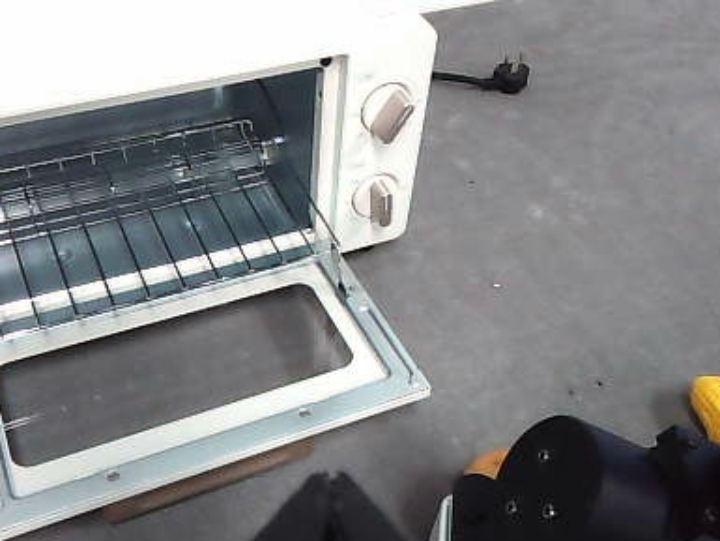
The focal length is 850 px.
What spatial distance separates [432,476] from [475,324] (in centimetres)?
14.3

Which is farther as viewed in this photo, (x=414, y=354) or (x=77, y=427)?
(x=414, y=354)

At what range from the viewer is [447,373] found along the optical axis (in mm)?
619

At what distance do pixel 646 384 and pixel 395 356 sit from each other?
0.639 feet

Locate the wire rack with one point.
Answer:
(111, 208)

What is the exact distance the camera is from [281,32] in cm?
52.9

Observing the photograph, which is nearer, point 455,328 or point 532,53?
point 455,328

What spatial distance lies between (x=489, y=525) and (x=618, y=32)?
2.569 ft

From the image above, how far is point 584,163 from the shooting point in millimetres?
809

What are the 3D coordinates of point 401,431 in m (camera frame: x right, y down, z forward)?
(0.028, 0.111, 0.579)

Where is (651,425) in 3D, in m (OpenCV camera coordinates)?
(0.204, 0.109, 0.599)

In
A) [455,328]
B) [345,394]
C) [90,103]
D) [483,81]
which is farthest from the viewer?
[483,81]

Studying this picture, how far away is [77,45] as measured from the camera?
505 millimetres

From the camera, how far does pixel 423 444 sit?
0.573 meters

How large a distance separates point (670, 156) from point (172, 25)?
0.507 metres

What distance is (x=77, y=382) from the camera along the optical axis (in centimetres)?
58.5

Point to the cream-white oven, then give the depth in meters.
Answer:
(92, 12), 0.534 meters

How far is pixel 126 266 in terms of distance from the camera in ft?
2.003

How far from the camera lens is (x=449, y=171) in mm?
787
